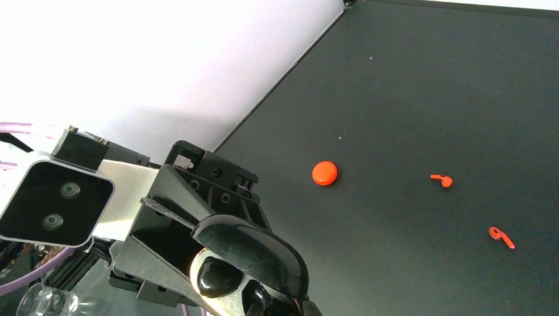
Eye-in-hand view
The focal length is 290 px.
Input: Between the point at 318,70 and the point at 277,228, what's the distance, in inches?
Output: 16.5 in
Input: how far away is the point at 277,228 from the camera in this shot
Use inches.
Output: 21.9 in
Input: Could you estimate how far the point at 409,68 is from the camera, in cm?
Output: 60.1 cm
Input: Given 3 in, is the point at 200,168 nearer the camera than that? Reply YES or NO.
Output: NO
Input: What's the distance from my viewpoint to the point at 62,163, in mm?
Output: 141 mm
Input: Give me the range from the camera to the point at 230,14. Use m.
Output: 0.685 m
